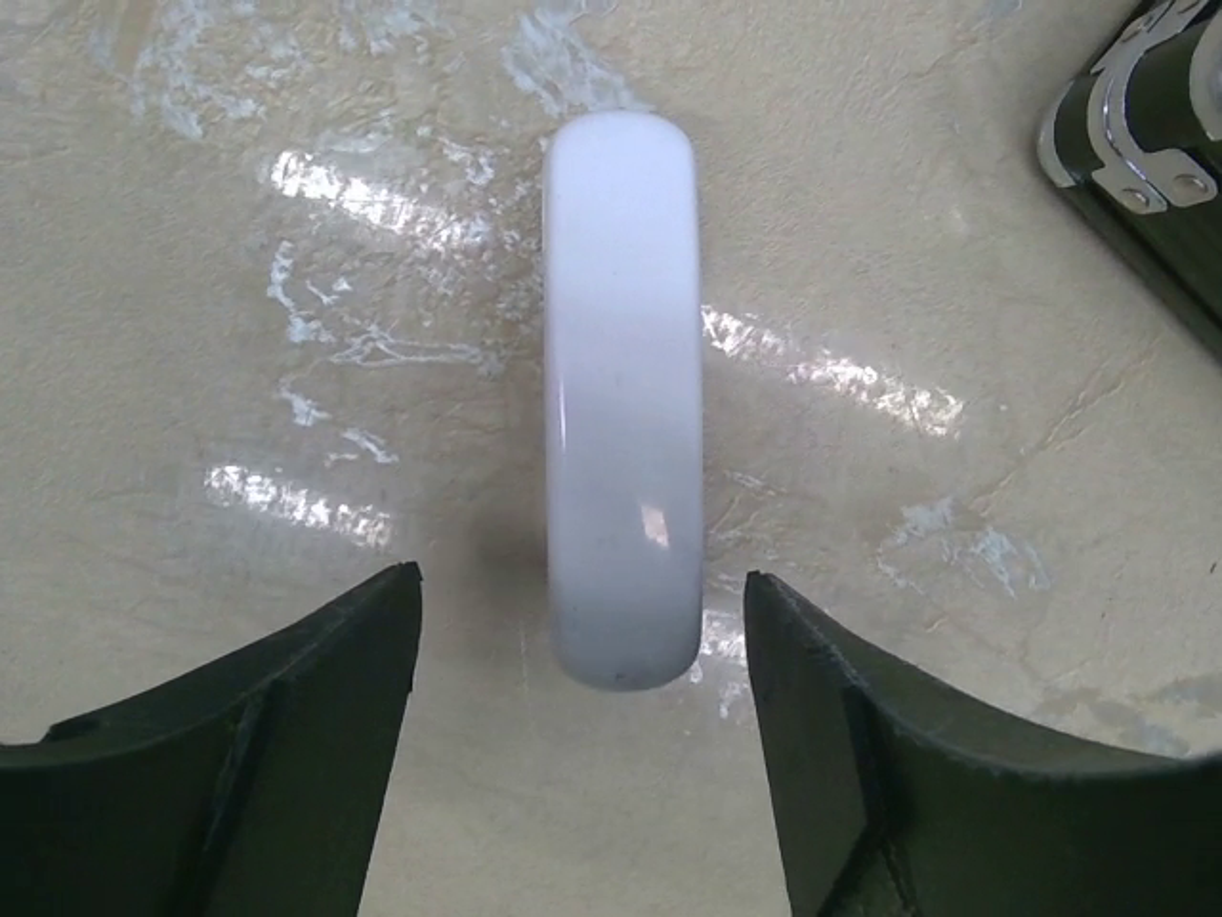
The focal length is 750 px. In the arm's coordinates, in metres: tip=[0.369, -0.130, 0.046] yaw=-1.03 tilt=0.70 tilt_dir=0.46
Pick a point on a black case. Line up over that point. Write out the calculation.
Black case: at (1131, 134)
Where the gripper would land: (582, 587)
Offset right in the picture ~ 0.103 m
Offset up in the picture ~ 0.088 m
Picture right, in the arm's axes = (cos(yaw), sin(yaw)) = (cos(-1.03), sin(-1.03)) = (0.515, -0.857)
Picture up, in the arm's axes = (-sin(yaw), cos(yaw)) = (0.857, 0.515)
Move = offset right * picture right + offset up * picture up = 0.103 * (0.515, -0.857) + 0.088 * (0.857, 0.515) = (0.128, -0.043) m
New position = tip + move = (0.369, -0.130) + (0.128, -0.043) = (0.497, -0.173) m
Distance to move = sqrt(0.128**2 + (-0.043)**2) = 0.135 m
Lined up to begin with (within 0.02 m)? 0.135 >= 0.02, so no
